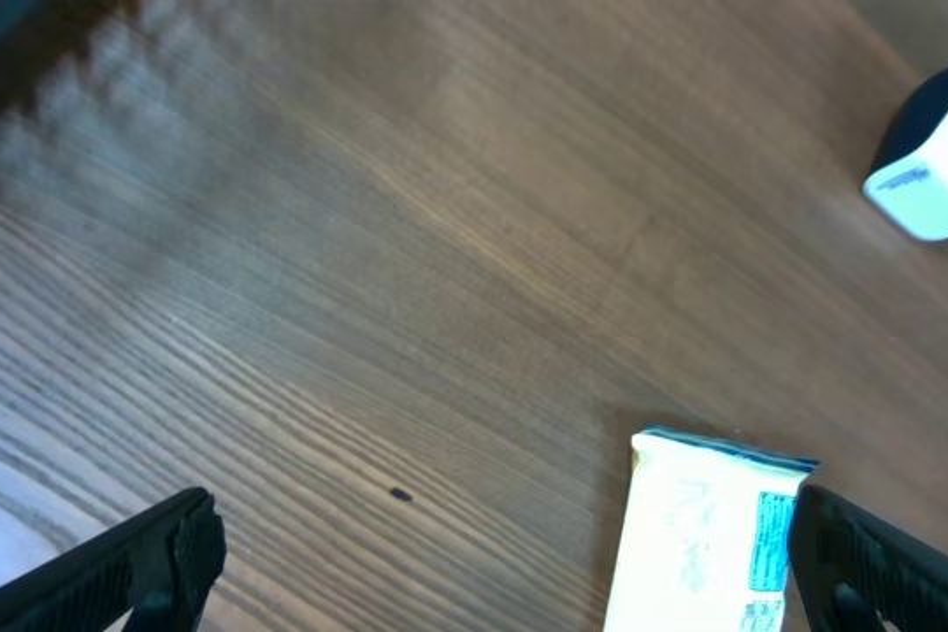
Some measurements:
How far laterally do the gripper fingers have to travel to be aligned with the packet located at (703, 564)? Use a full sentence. I need to move sideways to line up with the packet located at (703, 564), and the move is 121 millimetres right.
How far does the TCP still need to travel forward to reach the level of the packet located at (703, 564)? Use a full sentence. Only counting the approach direction, the packet located at (703, 564) is forward of the fingertip plane by 173 millimetres.
